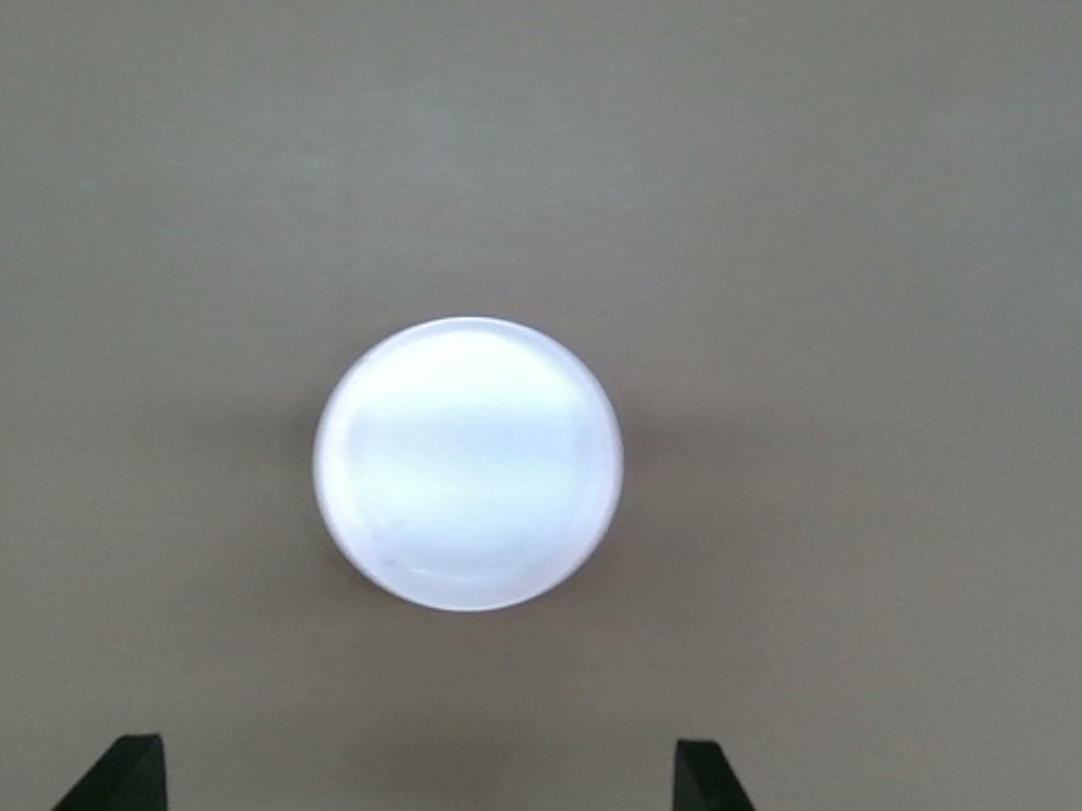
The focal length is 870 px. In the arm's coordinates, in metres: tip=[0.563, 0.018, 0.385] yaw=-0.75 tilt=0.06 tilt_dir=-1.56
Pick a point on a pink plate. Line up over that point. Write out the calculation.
Pink plate: at (470, 468)
Where the gripper would land: (436, 445)
Error right in the picture: about 0.021 m
Error up in the picture: about -0.015 m
Picture right, in the arm's axes = (cos(yaw), sin(yaw)) = (cos(-0.75), sin(-0.75)) = (0.732, -0.682)
Picture up, in the arm's axes = (-sin(yaw), cos(yaw)) = (0.682, 0.732)
Move = error right * picture right + error up * picture up = 0.021 * (0.732, -0.682) + (-0.015) * (0.682, 0.732) = (0.005, -0.025) m
New position = tip + move = (0.563, 0.018) + (0.005, -0.025) = (0.568, -0.007) m
Distance to move = sqrt(0.005^2 + (-0.025)^2) = 0.025 m
Lined up to begin with (within 0.02 m)? 0.025 >= 0.02, so no
